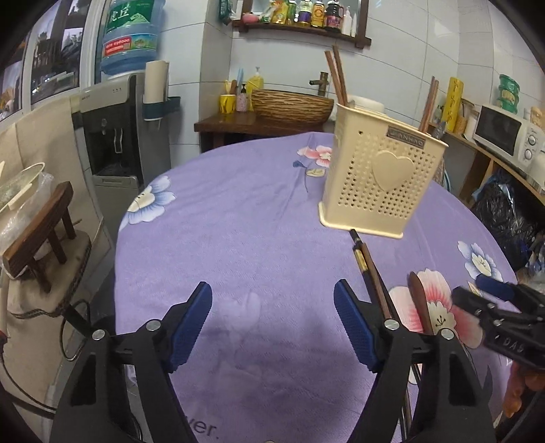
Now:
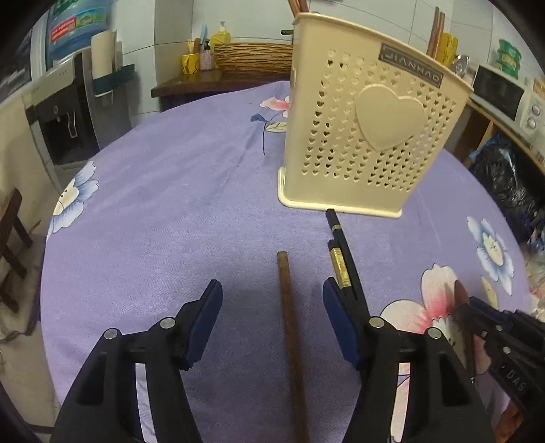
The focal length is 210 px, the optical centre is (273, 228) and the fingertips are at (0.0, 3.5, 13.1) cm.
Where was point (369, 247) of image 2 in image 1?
[379, 254]
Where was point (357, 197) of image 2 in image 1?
[371, 222]
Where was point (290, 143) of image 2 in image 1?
[332, 186]
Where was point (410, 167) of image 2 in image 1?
[406, 201]
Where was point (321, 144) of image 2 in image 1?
[351, 186]
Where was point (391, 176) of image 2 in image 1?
[393, 207]
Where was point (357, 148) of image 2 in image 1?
[372, 189]
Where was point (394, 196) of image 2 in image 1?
[396, 221]
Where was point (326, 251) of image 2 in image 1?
[352, 253]
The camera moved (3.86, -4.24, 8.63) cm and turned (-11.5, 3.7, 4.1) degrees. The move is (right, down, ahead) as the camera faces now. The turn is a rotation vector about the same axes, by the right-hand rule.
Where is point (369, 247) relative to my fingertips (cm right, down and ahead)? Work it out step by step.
Match in image 1: (379, 254)
Lens distortion: significant, but it mostly cancels in the depth
Corrected for the turn = (379, 254) rotated by (11.5, -3.7, -4.1) degrees = (362, 205)
Disparity in y = 205 − 247 = -42 px
Pixels from centre = 205 − 228 = -23 px
Depth = (focal length × move down − pixels from centre × move ahead) ÷ disparity = (210 × (-4.24) − (-23) × 8.63) ÷ (-42) = (-890.4 − (-198.49)) ÷ (-42) = -691.91 ÷ (-42) = 16.5 cm
Right of the camera ≈ 8.2 cm
Down from the camera ≈ 1.6 cm
Offset = (right, down, depth) − fingertips = (8.2, 1.6, 16.5) − (0.0, 3.5, 13.1) = (8.2, -1.9, 3.4) cm
Would the fingertips close on that exact spot? no
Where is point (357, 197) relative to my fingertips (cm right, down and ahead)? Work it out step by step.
Match in image 1: (371, 222)
Lens distortion: small
Corrected for the turn = (371, 222) rotated by (11.5, -3.7, -4.1) degrees = (355, 173)
Disparity in y = 173 − 197 = -24 px
Pixels from centre = 173 − 228 = -55 px
Depth = (focal length × move down − pixels from centre × move ahead) ÷ disparity = (210 × (-4.24) − (-55) × 8.63) ÷ (-24) = (-890.4 − (-474.65)) ÷ (-24) = -415.75 ÷ (-24) = 17.3 cm
Right of the camera ≈ 7.4 cm
Down from the camera ≈ -2.7 cm
Offset = (right, down, depth) − fingertips = (7.4, -2.7, 17.3) − (0.0, 3.5, 13.1) = (7.4, -6.2, 4.2) cm
Would the fingertips close on that exact spot? no
